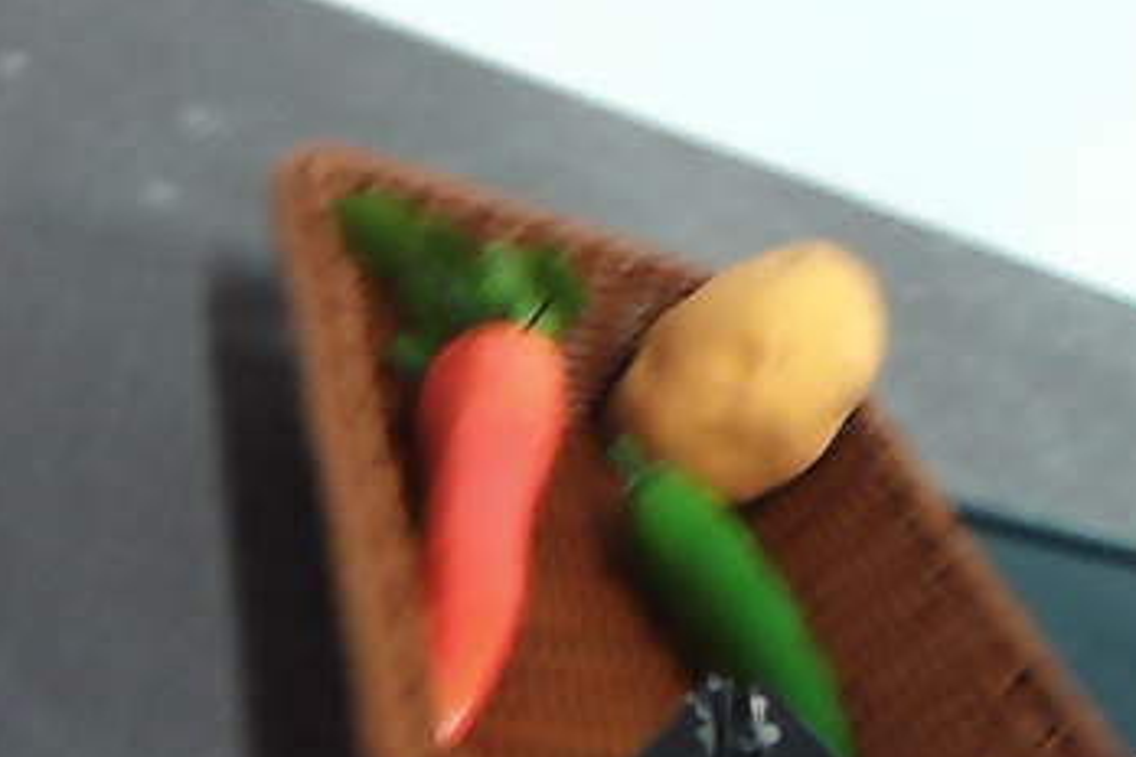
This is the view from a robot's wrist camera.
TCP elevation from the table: 6.0 in
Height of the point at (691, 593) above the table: 1.3 in
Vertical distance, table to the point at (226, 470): 0.0 in
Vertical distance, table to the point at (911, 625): 1.7 in
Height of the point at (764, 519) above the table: 0.8 in
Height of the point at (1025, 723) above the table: 2.1 in
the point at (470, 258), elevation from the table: 2.0 in
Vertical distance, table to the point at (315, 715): 0.0 in
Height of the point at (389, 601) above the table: 2.4 in
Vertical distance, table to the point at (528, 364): 2.0 in
